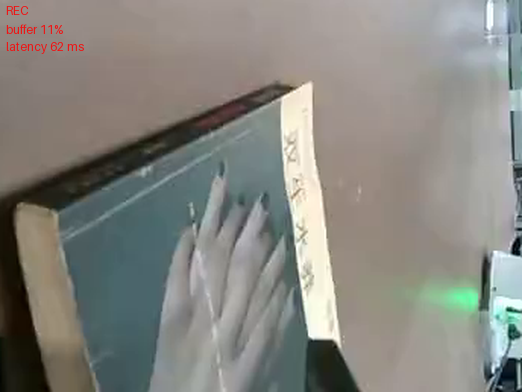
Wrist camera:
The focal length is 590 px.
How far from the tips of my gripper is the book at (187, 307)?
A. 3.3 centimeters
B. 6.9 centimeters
A
